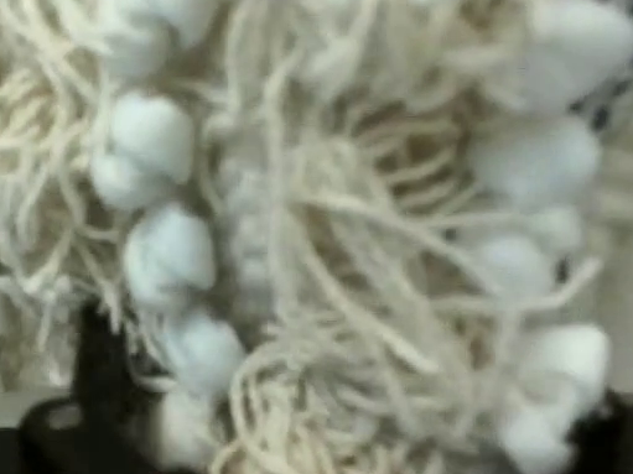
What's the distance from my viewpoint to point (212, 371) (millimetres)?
137 mm
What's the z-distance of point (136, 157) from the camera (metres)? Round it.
0.12 m
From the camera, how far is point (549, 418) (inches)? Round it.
5 in
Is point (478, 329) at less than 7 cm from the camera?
nope
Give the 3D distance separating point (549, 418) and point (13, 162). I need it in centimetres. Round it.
9 cm
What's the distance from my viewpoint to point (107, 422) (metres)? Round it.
0.12 m
